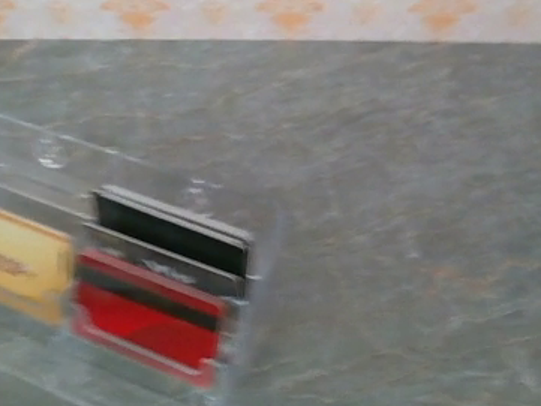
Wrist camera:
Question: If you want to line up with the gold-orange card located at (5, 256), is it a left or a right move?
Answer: left

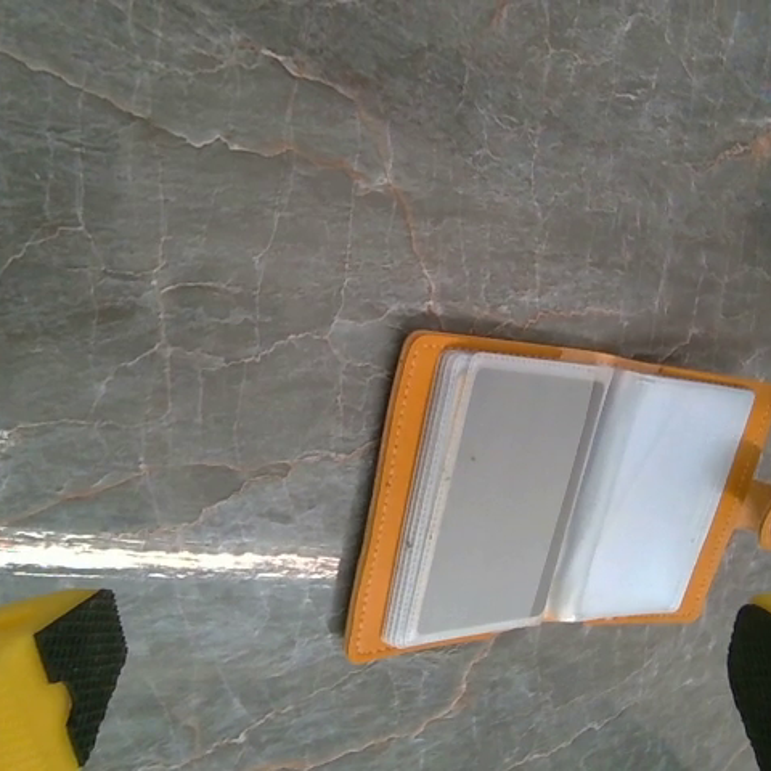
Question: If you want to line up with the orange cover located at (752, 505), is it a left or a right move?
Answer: right

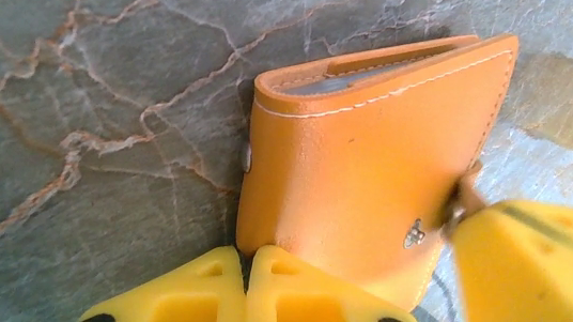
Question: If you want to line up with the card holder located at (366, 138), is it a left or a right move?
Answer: right

